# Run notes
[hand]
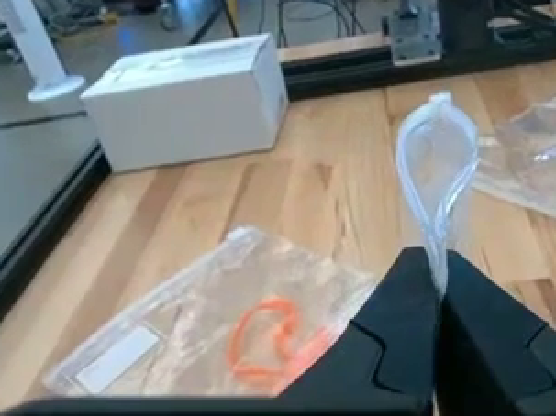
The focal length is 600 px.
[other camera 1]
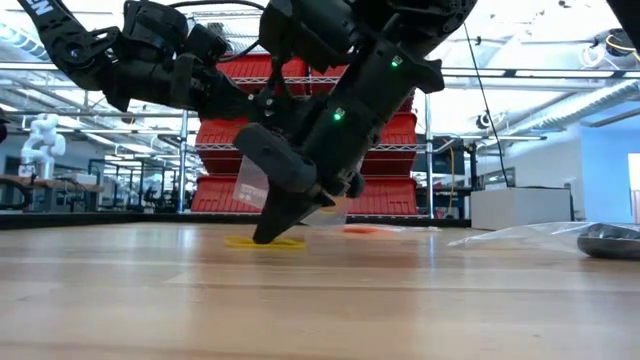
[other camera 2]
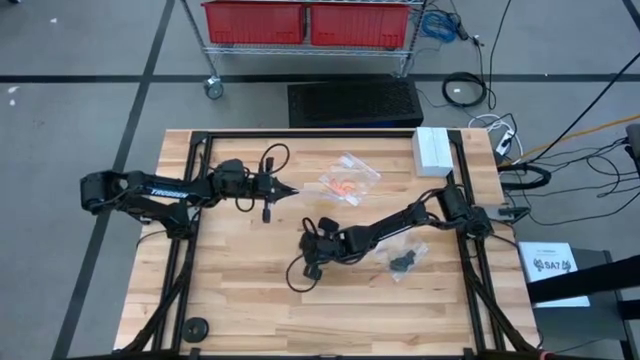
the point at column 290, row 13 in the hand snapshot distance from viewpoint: 335 cm.
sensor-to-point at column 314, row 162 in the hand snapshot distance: 51 cm.
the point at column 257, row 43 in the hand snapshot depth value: 56 cm.
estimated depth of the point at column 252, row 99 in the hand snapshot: 52 cm.
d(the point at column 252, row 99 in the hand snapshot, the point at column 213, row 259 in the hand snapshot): 16 cm.
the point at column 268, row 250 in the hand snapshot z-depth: 42 cm.
